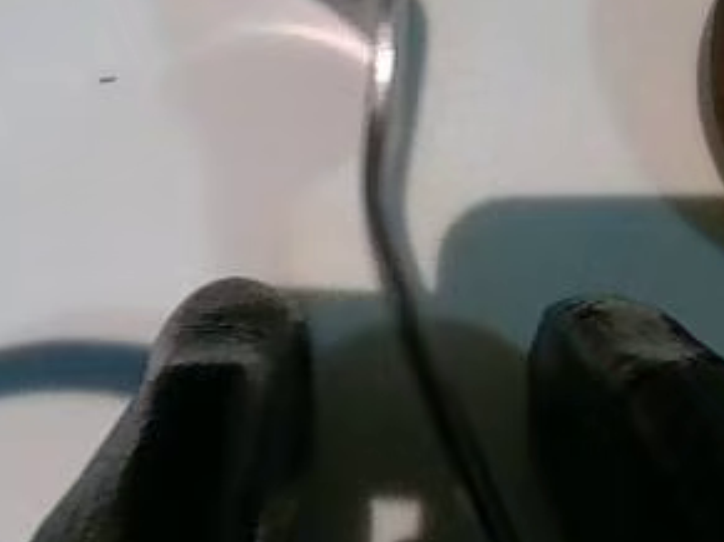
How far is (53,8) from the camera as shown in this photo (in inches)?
5.82

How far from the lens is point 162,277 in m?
0.117

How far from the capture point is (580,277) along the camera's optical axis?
11.4 centimetres

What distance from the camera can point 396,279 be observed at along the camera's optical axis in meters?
0.115

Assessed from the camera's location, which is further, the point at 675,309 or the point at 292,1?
the point at 292,1

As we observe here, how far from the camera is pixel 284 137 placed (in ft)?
0.423

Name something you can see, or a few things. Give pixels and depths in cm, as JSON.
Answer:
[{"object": "silver fork", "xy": [376, 88], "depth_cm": 13.3}]

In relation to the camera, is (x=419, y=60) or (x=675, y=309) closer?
(x=675, y=309)

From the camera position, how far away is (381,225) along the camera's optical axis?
4.72 inches

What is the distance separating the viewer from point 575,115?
129 millimetres

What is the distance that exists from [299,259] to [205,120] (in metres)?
0.027

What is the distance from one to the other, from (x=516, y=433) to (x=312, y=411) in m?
0.021

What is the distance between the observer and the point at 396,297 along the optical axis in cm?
11.3

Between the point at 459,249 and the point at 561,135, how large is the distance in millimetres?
23

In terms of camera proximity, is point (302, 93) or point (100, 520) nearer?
point (100, 520)

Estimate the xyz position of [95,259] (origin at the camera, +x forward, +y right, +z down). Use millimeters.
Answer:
(119, -32, -1)

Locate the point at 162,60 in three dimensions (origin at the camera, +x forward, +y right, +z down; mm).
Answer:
(139, -28, -29)

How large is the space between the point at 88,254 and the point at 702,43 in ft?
0.278
